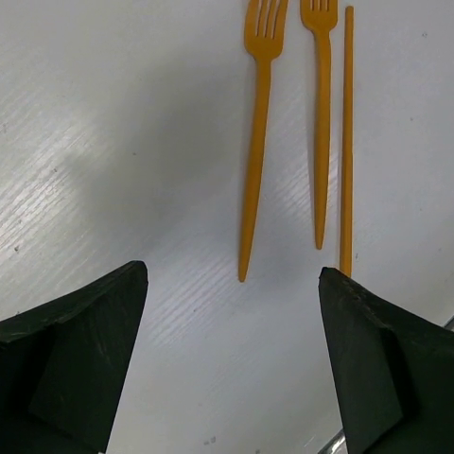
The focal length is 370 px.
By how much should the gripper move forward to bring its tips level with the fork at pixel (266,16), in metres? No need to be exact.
approximately 0.14 m
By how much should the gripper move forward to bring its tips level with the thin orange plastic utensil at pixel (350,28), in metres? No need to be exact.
approximately 0.15 m
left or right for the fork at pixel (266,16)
right
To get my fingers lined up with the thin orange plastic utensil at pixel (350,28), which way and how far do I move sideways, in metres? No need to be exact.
0.07 m to the right
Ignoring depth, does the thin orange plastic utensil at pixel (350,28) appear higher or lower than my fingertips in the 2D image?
higher
